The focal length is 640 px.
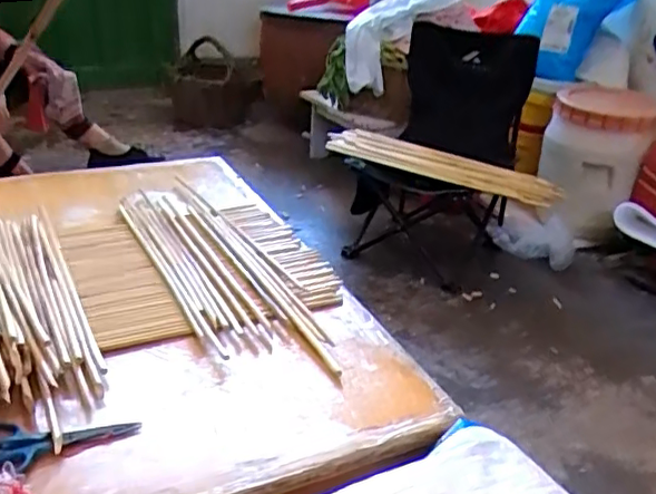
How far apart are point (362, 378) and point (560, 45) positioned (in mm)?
1116

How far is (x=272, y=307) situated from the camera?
0.914 m

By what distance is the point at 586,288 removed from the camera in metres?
1.421

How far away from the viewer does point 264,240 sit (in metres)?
1.064

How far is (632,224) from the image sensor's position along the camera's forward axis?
55.50 inches

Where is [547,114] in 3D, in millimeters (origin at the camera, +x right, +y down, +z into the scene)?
(520, -314, 1525)

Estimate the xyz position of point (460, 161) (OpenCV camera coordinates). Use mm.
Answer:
(270, -174, 1309)

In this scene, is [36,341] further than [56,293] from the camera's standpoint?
No

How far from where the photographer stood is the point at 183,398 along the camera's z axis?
2.443 feet

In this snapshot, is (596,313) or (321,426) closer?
(321,426)

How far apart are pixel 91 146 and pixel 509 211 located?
125.1cm

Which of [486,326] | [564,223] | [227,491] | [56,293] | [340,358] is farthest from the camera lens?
[564,223]

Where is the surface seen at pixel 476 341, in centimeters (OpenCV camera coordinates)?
(28.5, 18.2, 123.7)

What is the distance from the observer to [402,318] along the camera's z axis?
51.33 inches

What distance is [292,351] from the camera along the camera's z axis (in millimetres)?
821

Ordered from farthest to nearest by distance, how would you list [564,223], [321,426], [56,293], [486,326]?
[564,223] → [486,326] → [56,293] → [321,426]

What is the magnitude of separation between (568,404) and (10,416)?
2.812ft

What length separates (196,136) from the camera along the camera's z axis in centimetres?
209.0

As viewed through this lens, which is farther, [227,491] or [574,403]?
[574,403]

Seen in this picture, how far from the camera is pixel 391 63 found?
1.438 metres

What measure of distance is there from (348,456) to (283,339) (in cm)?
21.0

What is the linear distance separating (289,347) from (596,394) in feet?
1.981

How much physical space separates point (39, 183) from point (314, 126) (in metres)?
0.812
